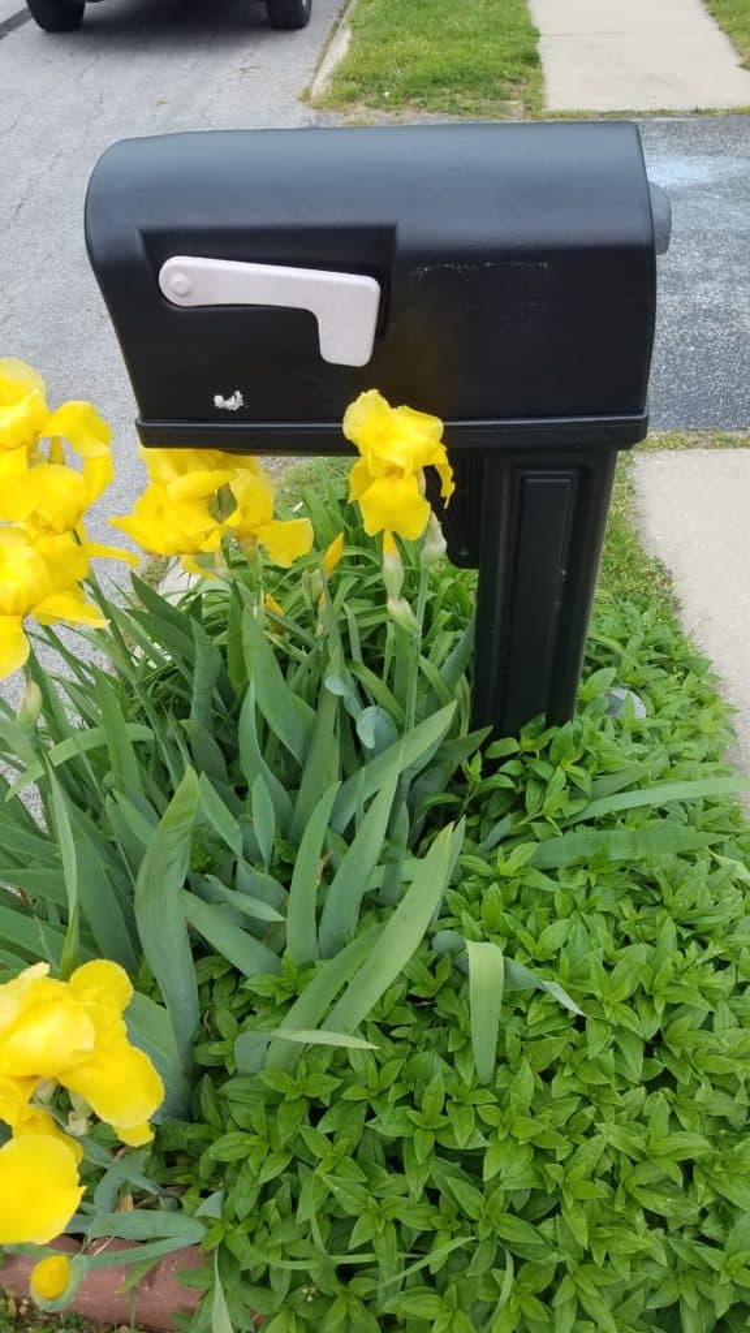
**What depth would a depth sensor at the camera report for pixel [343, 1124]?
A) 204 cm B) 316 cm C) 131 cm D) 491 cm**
C

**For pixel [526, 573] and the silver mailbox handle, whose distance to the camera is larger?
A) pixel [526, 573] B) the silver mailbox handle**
A

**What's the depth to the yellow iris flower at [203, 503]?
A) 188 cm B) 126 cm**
B

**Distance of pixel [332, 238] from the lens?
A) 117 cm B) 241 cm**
A

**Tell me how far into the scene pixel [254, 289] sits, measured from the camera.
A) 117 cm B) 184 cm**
A

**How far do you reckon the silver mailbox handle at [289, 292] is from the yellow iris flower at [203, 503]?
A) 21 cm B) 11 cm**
A

